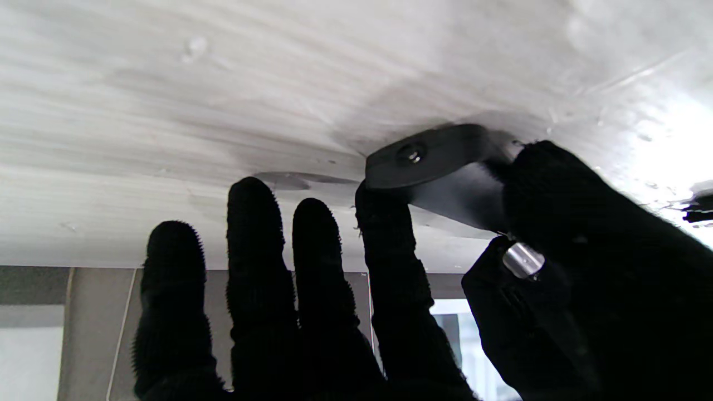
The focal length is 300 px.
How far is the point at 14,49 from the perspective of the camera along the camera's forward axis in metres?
0.053

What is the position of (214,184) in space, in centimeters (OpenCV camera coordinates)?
(-5.2, -0.7, 11.5)

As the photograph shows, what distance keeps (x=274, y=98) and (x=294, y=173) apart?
0.042 metres

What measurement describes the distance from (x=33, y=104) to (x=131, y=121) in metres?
0.019

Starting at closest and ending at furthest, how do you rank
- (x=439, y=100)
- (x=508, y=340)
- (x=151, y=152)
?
(x=439, y=100) → (x=151, y=152) → (x=508, y=340)

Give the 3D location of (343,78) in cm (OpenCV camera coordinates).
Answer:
(-0.2, -2.5, 6.3)

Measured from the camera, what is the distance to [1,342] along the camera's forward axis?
0.303 m

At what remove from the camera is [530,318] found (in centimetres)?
17.8

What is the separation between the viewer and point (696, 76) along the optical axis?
0.065m

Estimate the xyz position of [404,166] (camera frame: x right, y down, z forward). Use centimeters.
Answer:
(1.4, -0.9, 8.0)

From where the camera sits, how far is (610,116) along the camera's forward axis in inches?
3.13

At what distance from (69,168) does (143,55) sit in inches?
2.84

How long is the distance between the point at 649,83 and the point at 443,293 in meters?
0.577

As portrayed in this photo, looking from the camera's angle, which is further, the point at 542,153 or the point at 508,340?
the point at 508,340

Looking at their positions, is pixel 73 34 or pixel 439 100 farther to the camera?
pixel 439 100

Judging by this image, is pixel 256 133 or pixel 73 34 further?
pixel 256 133

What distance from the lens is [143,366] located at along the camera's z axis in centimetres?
7.7

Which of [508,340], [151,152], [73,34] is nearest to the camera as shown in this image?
[73,34]

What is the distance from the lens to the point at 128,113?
72mm

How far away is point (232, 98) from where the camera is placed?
0.068m

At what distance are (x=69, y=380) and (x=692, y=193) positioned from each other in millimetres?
527

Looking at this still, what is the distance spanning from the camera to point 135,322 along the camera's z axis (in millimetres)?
346
